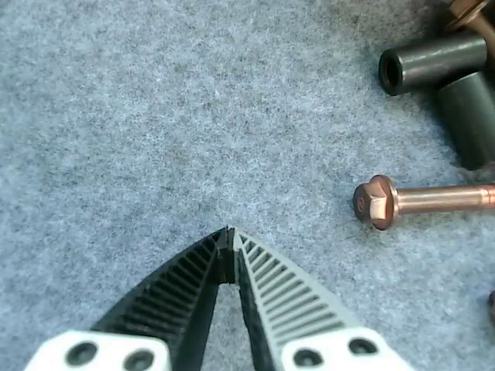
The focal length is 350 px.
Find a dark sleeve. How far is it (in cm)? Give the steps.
Pixel: (470, 117)
Endpoints: (455, 81), (491, 160)
Size in the image = sqrt((491 - 455)^2 + (160 - 81)^2) = 87 px
Actual size ≈ 3.1 cm
Distance = focal length * actual size / size in the image = 350 * 3.1 / 87 = 12.5 cm
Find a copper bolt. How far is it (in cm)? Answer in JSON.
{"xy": [421, 202], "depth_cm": 12.2}
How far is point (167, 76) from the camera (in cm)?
13.7
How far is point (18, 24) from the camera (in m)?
0.137
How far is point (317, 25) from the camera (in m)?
0.141
